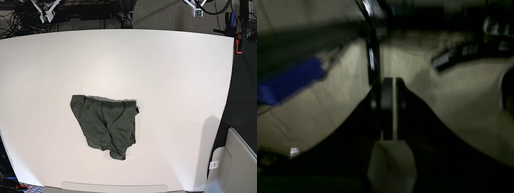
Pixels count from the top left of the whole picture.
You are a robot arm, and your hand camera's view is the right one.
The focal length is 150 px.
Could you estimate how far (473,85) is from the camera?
0.627 meters

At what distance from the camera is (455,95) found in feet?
2.214

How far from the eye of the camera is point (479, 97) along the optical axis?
649 millimetres

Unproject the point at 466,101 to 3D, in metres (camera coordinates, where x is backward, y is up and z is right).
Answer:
(-0.677, -0.026, 0.395)

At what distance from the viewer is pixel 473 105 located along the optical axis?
677mm

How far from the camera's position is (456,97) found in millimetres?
678

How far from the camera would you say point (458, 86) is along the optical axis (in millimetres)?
650

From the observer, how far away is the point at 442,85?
666 millimetres

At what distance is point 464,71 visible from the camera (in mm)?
607
